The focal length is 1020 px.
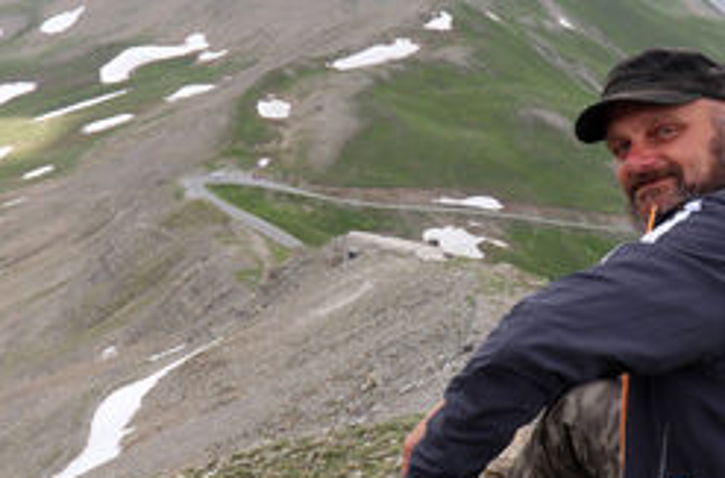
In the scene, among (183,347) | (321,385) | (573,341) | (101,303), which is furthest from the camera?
(101,303)

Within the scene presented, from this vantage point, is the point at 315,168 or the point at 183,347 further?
the point at 315,168

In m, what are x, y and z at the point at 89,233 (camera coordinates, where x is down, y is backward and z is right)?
(-0.42, -69.83, -18.55)

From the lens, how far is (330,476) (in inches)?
625

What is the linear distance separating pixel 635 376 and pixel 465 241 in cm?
6806

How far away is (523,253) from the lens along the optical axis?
75.0 m

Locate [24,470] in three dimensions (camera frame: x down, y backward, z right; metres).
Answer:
(8.24, -36.99, -11.99)

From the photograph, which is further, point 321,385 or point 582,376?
point 321,385

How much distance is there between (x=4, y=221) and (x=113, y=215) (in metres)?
14.0

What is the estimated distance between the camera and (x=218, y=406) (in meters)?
30.9

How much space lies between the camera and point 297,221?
6574 centimetres

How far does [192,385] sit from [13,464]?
8.49m

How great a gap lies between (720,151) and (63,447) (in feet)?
111

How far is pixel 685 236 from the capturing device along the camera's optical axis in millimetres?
4585

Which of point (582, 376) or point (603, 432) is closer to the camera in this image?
point (582, 376)

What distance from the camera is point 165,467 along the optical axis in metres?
25.9

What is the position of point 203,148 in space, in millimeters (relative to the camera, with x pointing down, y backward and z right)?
(-7159, -80015, -12423)

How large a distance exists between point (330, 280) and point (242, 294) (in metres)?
6.83

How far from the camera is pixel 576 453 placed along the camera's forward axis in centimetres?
582

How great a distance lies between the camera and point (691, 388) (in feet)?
15.4

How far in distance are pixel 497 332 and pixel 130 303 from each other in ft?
160

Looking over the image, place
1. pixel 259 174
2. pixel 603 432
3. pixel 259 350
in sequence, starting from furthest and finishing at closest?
pixel 259 174 → pixel 259 350 → pixel 603 432

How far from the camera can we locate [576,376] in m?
4.51
